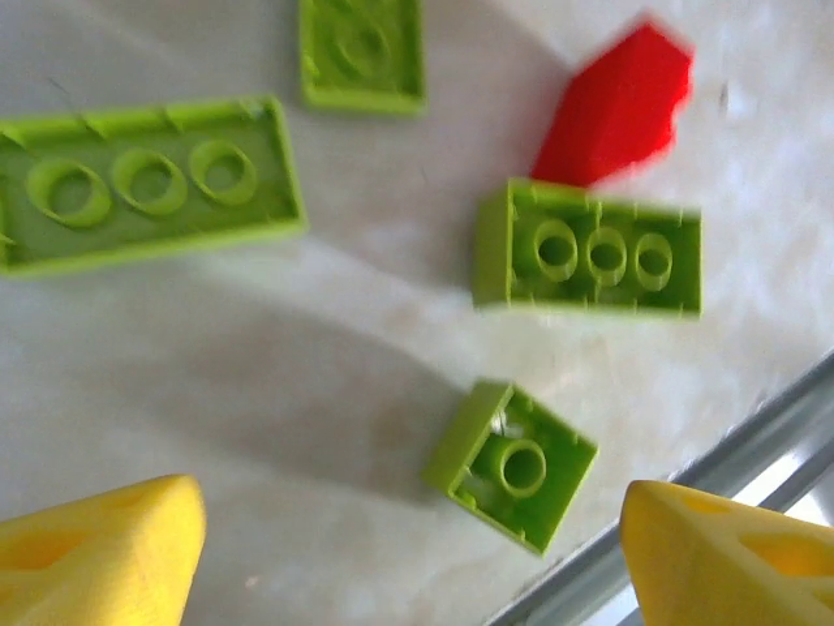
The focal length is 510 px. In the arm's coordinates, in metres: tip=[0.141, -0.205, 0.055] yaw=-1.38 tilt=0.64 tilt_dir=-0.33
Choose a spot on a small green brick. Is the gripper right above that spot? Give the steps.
Small green brick: at (510, 463)
Spot straight below the gripper: (354, 460)
Error right in the picture ≈ 0.038 m
Error up in the picture ≈ 0.000 m
Picture right, in the arm's axes = (cos(yaw), sin(yaw)) = (cos(-1.38), sin(-1.38)) = (0.190, -0.982)
Picture up, in the arm's axes = (-sin(yaw), cos(yaw)) = (0.982, 0.190)
Move = error right × picture right + error up × picture up = 0.038 × (0.190, -0.982) + 0.000 × (0.982, 0.190) = (0.007, -0.037) m
Target = tip + move = (0.141, -0.205) + (0.007, -0.037) = (0.148, -0.242) m
Distance to move = √(0.007² + (-0.037)²) = 0.038 m
Lined up (within 0.02 m)? 0.038 ≥ 0.02, so no
